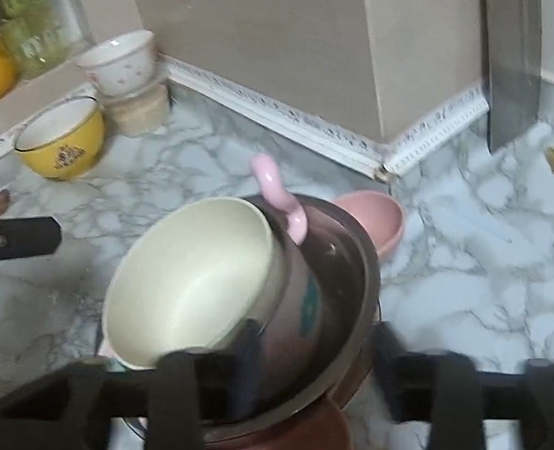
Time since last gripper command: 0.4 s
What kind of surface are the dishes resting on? A grey-and-white marble-patterned countertop.
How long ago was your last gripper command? My last gripper command was 0.4 s ago.
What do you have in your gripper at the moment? Nothing that I can clearly see.
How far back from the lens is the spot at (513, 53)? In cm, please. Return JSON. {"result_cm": 40.5}
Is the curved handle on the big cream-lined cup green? No, it's pink.
